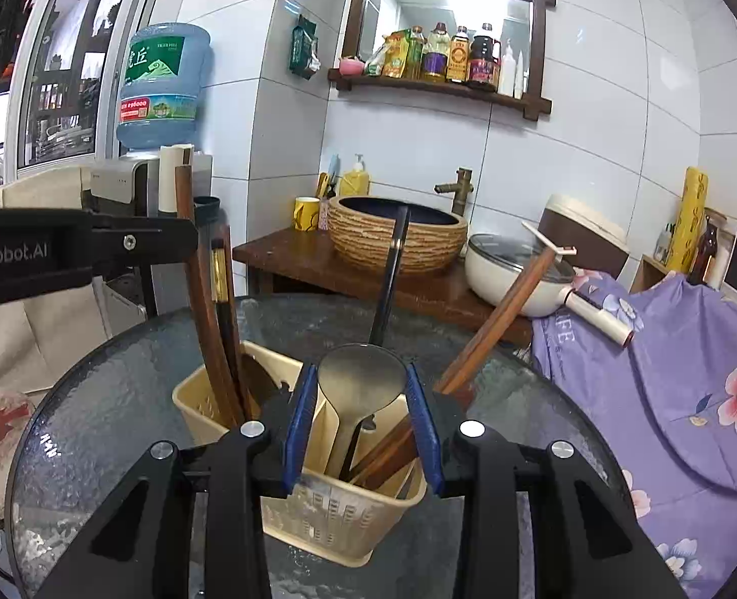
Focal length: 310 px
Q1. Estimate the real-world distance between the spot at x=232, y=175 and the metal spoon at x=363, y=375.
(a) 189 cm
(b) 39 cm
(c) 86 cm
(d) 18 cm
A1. (c)

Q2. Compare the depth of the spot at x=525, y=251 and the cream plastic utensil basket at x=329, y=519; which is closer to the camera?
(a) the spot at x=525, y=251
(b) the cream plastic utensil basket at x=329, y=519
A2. (b)

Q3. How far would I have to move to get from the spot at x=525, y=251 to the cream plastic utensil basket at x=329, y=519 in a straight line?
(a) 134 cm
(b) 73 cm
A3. (b)

